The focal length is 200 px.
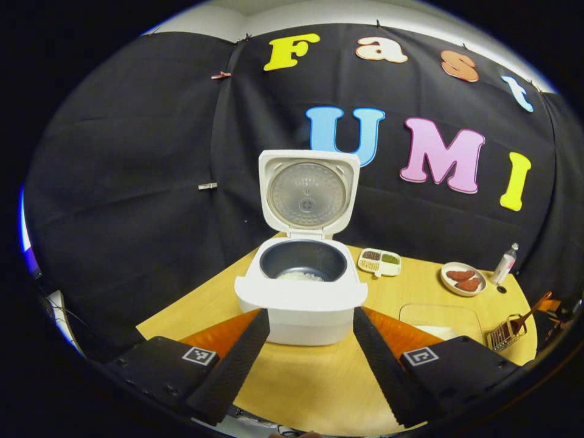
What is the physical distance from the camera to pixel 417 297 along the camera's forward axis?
0.465 metres

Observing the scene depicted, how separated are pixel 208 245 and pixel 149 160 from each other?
59.6 centimetres

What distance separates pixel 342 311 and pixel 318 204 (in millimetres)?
310

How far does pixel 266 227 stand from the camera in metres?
0.993

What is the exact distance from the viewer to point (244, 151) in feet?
2.869

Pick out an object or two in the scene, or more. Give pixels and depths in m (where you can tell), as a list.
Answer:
- dark inner pot (303, 260): 0.530 m
- pink label (505, 264)
- holder (504, 334)
- pale wooden table (308, 383)
- white rice cooker (302, 295): 0.276 m

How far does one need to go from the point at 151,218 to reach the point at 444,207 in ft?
4.067

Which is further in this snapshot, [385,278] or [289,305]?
[385,278]

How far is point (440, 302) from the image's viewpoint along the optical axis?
1.373 feet

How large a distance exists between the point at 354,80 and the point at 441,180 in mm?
587

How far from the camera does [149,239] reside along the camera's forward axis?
712 millimetres

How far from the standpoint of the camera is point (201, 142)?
2.665 ft

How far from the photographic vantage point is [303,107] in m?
0.712

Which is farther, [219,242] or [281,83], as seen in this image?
[219,242]

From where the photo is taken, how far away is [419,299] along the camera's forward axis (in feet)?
1.484

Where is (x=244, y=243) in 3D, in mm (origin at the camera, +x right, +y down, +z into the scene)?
(-265, 148, 1042)

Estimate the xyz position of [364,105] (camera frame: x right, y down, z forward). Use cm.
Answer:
(27.5, -52.2, 61.7)

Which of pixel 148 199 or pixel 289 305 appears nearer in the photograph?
pixel 289 305
